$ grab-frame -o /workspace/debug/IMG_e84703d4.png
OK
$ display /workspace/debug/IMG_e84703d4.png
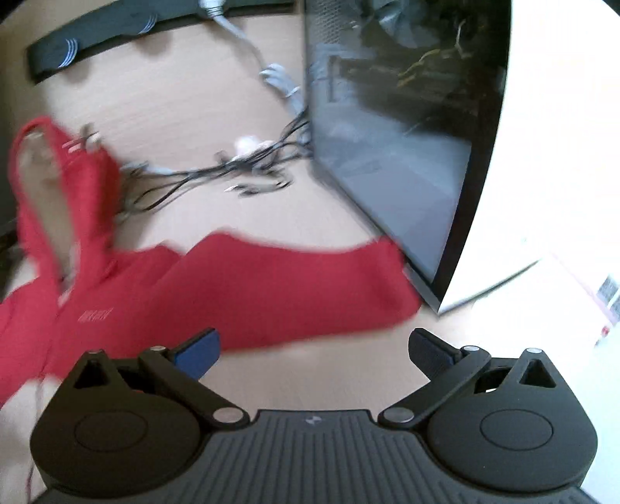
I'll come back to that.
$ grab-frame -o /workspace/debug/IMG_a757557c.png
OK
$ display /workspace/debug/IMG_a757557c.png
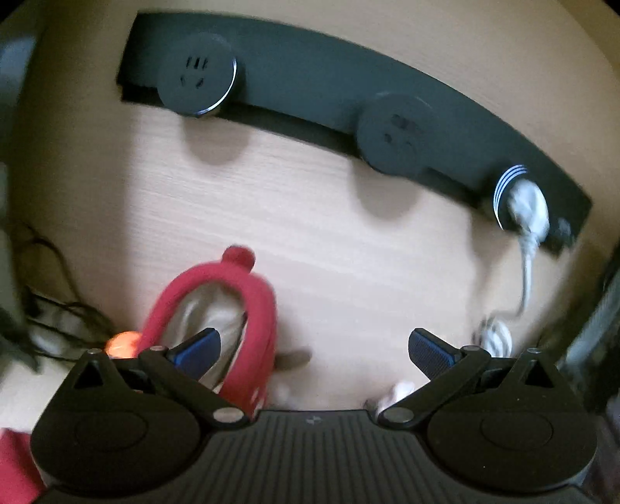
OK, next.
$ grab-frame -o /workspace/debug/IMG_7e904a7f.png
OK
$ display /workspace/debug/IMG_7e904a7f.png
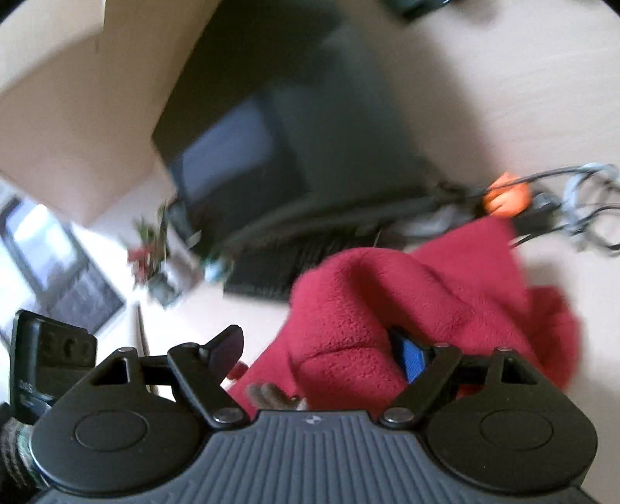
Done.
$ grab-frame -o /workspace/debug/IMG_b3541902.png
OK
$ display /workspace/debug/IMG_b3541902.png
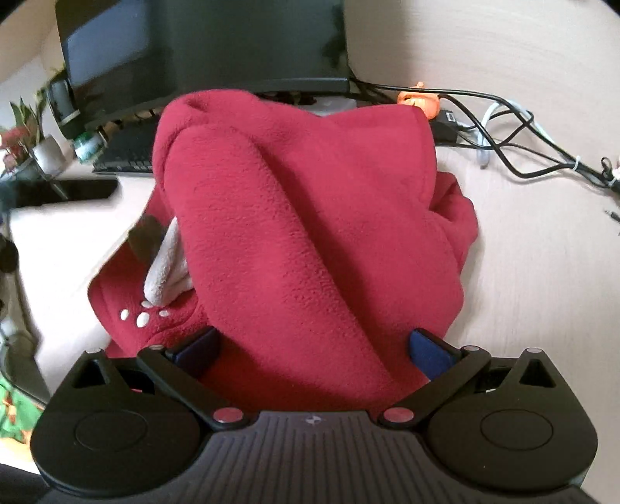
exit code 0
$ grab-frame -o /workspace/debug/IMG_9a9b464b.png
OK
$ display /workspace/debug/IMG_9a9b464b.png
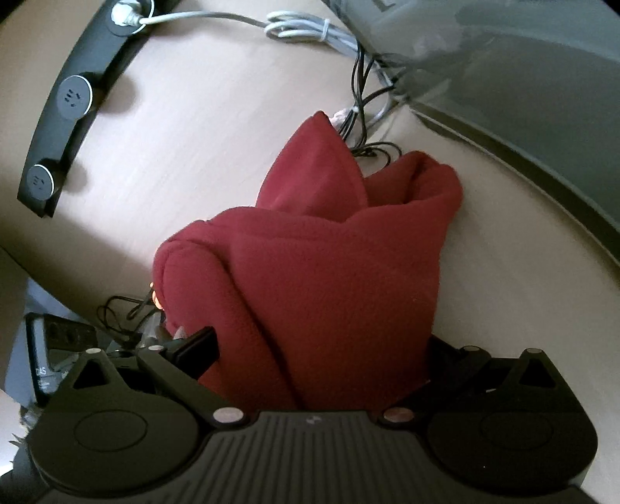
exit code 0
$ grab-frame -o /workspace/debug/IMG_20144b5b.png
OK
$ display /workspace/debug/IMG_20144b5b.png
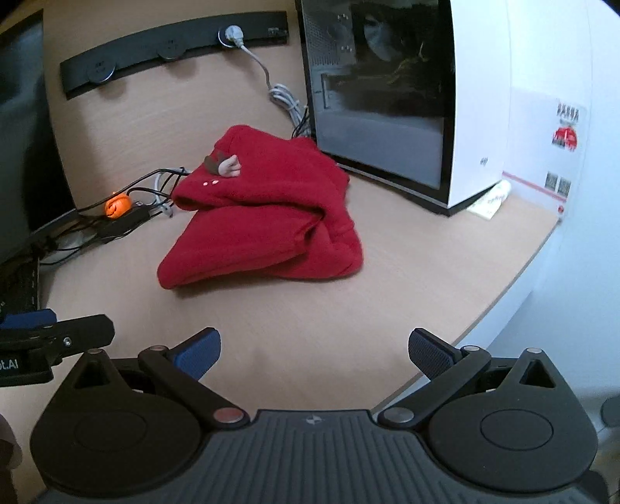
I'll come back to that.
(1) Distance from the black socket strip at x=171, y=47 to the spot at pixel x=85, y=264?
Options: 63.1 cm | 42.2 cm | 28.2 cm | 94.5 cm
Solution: 42.2 cm
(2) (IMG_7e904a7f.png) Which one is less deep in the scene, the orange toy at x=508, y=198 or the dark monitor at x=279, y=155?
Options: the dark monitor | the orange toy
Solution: the orange toy
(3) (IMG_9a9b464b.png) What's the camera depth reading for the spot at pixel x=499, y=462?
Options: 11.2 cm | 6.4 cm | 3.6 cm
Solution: 3.6 cm
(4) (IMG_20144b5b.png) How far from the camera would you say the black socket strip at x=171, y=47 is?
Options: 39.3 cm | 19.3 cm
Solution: 39.3 cm
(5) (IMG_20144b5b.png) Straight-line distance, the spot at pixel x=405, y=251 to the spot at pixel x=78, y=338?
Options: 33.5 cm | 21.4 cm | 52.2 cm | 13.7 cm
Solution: 33.5 cm
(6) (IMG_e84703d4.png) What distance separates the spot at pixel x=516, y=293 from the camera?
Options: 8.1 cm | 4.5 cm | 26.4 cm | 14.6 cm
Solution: 26.4 cm
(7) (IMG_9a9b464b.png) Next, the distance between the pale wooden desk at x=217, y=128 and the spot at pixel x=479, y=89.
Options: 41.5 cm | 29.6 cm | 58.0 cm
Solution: 29.6 cm
